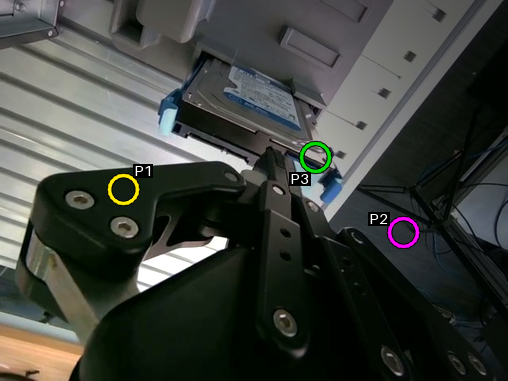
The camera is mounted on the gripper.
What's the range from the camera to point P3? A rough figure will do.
Roughly 194 millimeters.
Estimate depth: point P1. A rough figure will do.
Roughly 84 millimeters.
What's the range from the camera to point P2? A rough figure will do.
Roughly 1497 millimeters.
